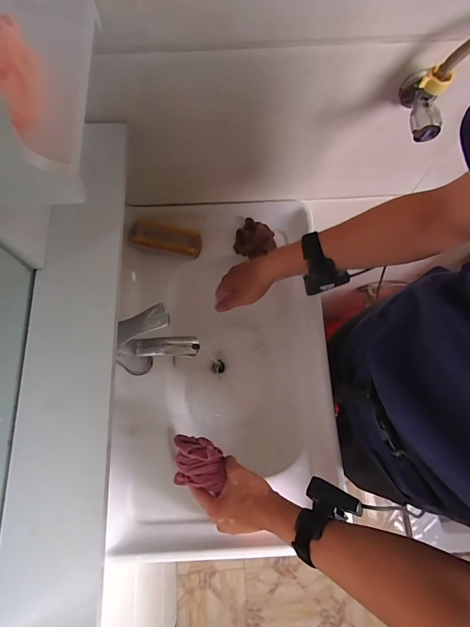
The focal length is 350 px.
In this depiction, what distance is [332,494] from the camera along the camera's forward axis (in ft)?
1.56

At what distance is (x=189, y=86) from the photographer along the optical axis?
0.45m

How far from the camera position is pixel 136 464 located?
58.6 cm

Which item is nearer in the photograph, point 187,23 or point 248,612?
point 187,23

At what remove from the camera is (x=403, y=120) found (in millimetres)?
525

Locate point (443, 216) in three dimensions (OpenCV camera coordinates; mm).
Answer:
(247, -114, 413)

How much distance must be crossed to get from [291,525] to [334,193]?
1.899 feet

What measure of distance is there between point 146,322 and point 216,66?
0.33m

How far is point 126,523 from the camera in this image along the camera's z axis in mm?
549

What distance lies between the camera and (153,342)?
0.53 m

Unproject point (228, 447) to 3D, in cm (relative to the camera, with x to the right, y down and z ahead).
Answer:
(-1.2, 25.2, 65.6)

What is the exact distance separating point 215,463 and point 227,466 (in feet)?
0.07

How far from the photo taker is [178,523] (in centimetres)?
55.6

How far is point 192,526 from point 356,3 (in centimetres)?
71.3

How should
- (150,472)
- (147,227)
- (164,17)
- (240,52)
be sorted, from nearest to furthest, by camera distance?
1. (164,17)
2. (240,52)
3. (150,472)
4. (147,227)

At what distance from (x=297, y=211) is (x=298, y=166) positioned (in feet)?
0.32

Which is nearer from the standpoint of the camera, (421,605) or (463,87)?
(421,605)

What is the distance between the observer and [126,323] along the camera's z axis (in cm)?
45.4

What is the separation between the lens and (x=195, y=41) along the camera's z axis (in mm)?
396

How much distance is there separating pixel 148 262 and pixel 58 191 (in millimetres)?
412

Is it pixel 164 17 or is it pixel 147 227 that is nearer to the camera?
pixel 164 17

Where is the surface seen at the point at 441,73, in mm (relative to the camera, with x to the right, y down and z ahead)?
(246, -286, 415)

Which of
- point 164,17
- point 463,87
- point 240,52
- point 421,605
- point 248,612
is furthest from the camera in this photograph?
point 248,612
